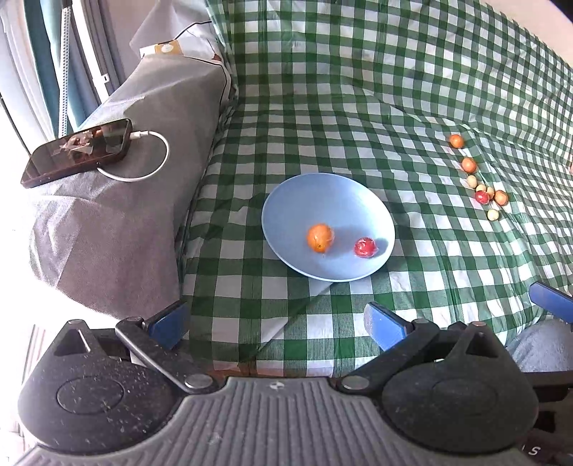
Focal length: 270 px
Which side of the image should the phone located at (98, 146) move toward to become horizontally centred?
=> right
In terms of the image's left and right, which way does the red fruit located at (365, 248) go to reach the phone located at (98, 146)?
=> left
Using the green checked cloth located at (361, 91) as the anchor, which vertical direction in the image is the orange fruit located at (321, 235)? Answer up or down.
=> down
Is the gripper opening of 0.02m wide enough to fit around the orange fruit located at (321, 235)?
=> no
Compared with the phone located at (98, 146), is the green checked cloth located at (361, 91) on the right or the left in the picture?
=> right
Is the light blue plate located at (303, 201) thinner than 0.1m in width?
=> no
How does the green checked cloth located at (361, 91) compare with the phone located at (98, 146) in distance from the camera? Answer closer or farther.
=> farther
